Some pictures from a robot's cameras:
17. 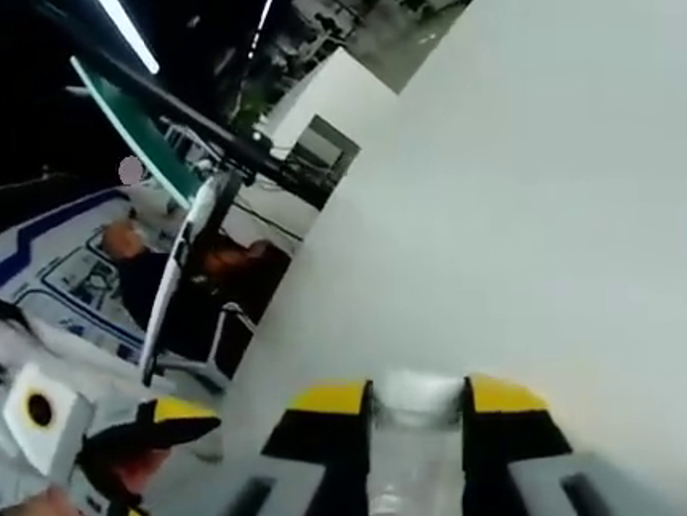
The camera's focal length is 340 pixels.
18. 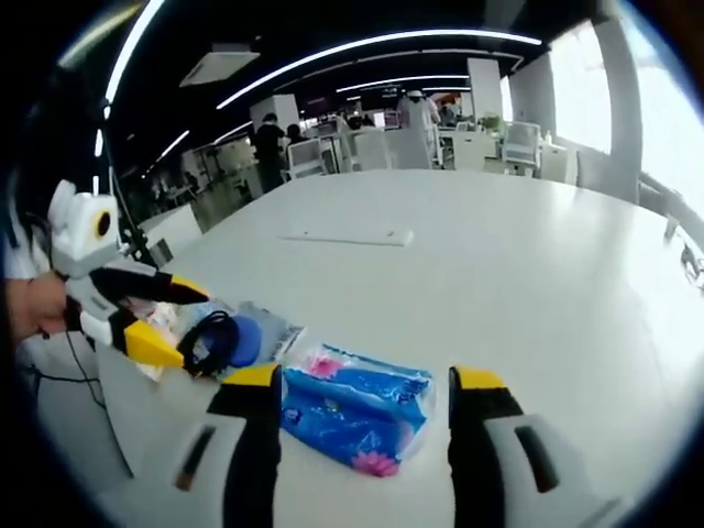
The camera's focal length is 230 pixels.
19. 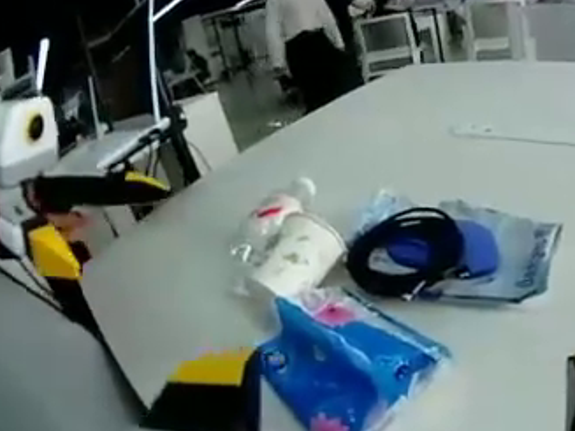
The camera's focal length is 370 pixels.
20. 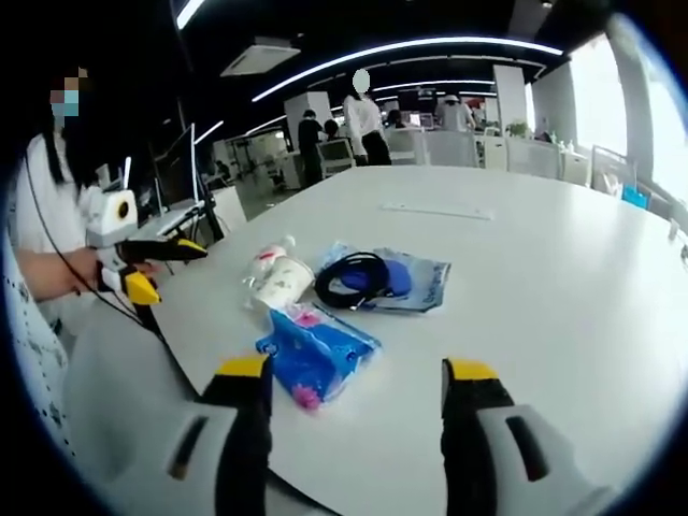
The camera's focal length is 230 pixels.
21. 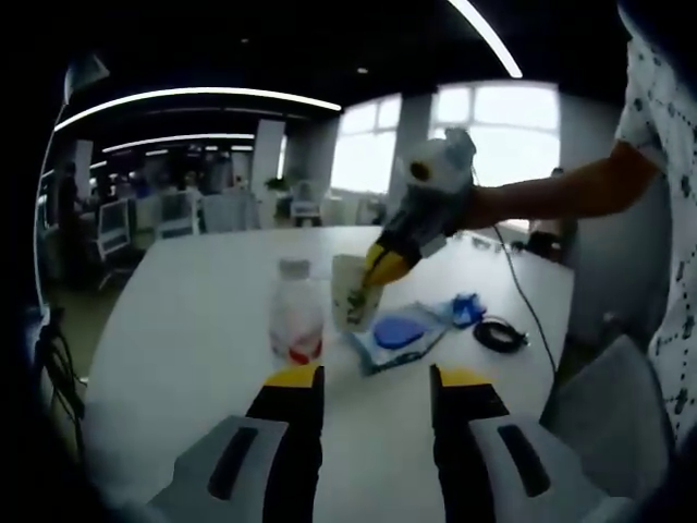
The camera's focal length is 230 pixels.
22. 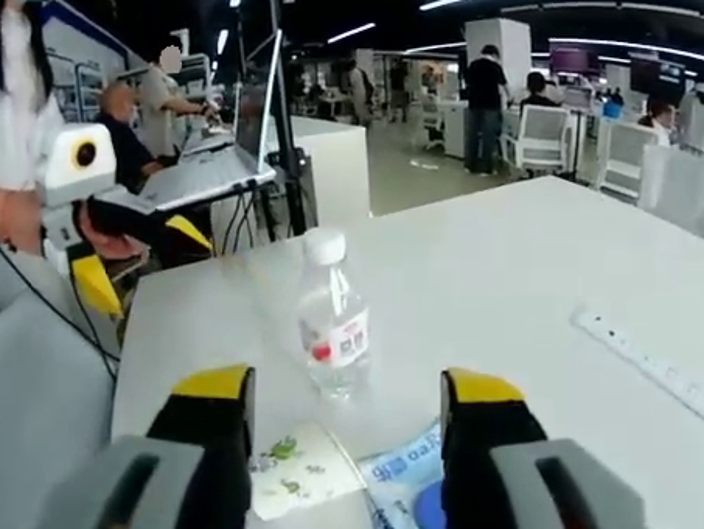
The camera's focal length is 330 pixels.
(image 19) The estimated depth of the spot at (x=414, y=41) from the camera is two hundred sixty-two centimetres.
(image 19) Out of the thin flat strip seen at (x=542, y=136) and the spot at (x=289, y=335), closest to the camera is the spot at (x=289, y=335).
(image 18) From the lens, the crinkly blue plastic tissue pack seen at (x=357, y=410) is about seventeen centimetres away.
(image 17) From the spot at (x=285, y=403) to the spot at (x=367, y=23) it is five hundred forty-eight centimetres.
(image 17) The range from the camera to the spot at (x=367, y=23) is four hundred twenty-nine centimetres.
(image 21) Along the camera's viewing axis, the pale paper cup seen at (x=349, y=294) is twenty-five centimetres out.
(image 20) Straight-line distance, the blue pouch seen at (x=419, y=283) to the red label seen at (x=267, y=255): twenty-five centimetres.
